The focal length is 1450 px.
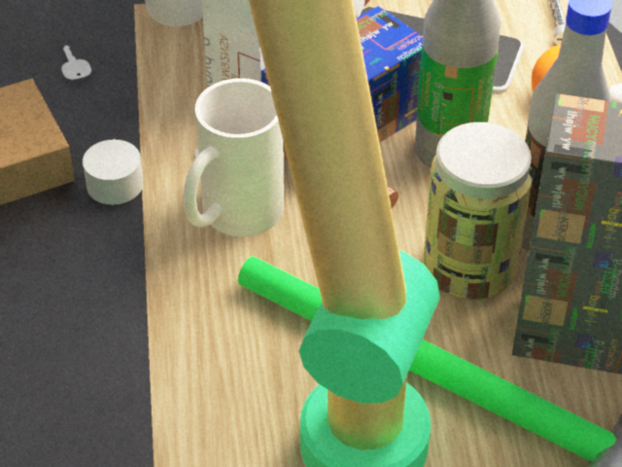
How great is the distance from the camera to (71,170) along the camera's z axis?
1199 mm

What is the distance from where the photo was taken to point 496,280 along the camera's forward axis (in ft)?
3.620

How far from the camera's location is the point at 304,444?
99.6 cm

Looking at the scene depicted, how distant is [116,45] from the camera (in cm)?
132.9

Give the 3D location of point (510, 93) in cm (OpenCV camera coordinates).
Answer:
(17.7, -12.4, 128.4)

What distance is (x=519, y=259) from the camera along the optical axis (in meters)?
1.150

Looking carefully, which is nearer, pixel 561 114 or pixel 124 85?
pixel 561 114

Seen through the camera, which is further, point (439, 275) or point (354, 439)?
point (439, 275)

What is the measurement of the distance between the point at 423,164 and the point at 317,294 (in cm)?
19.0

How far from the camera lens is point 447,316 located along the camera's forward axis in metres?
1.110

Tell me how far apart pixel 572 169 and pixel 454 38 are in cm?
21.7

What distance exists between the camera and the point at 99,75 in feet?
4.267

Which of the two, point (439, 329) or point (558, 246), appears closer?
point (558, 246)

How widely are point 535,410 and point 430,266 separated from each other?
0.503 ft

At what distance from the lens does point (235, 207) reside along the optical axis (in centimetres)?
114.2

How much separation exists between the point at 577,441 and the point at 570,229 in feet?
0.496

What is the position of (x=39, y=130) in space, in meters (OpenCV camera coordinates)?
(-0.223, -0.084, 1.191)
